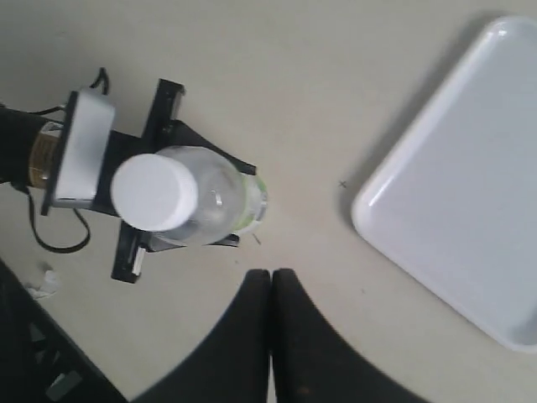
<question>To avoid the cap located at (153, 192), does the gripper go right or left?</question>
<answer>Right.</answer>
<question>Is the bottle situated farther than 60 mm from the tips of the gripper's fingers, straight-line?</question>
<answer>Yes.</answer>
